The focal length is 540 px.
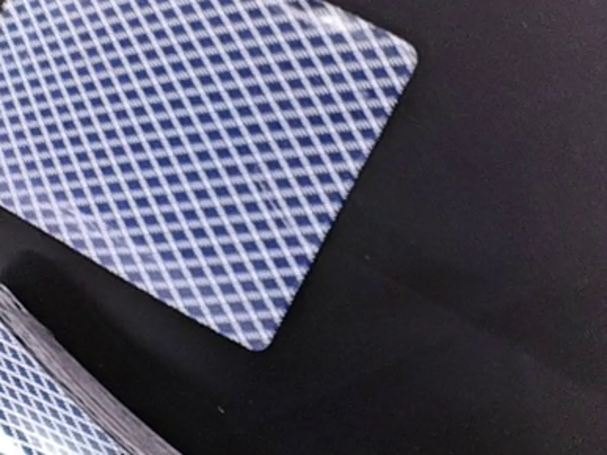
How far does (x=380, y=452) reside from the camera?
97 mm

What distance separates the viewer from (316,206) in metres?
0.094

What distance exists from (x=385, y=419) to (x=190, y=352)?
39mm

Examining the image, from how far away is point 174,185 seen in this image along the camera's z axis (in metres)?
0.094

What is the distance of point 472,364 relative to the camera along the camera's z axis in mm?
95

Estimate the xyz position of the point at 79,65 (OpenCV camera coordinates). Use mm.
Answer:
(-44, -32, 95)

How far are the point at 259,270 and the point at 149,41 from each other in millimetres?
48

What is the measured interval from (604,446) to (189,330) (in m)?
0.090

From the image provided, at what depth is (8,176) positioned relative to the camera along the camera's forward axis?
9.7 cm

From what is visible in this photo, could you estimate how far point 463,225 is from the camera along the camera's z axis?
0.094 m

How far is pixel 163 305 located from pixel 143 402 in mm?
21

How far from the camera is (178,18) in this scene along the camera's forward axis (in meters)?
0.093

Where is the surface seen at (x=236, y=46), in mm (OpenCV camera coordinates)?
(-12, -33, 93)

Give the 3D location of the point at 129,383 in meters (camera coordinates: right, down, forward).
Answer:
(-0.035, 0.031, 0.100)

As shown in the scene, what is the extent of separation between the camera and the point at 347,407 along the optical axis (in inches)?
3.82

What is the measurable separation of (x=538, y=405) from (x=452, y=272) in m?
0.033

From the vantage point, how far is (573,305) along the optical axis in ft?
0.306

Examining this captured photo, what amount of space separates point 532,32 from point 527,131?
1.9cm
